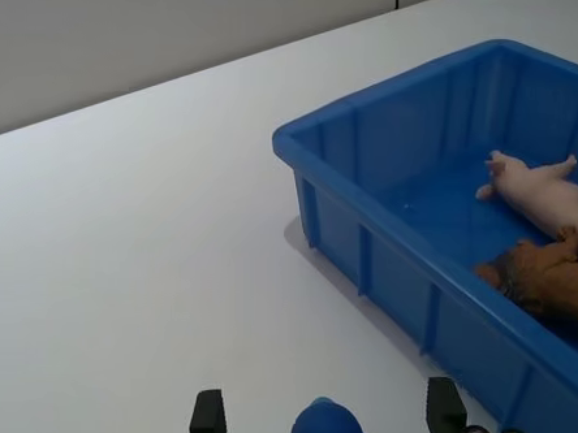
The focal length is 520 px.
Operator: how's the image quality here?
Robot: A bit soft, evenly lit
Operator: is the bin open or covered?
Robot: Open
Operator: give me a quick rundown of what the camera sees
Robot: A blue plastic bin with a pink pig figure and a brown animal-like figure in it sits on a white surface, with a rounded blue object between dark gripper tips at the bottom edge.
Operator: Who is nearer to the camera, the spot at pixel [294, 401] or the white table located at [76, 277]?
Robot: spot at pixel [294, 401]
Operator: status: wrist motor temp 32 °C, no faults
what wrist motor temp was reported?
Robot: 32 °C
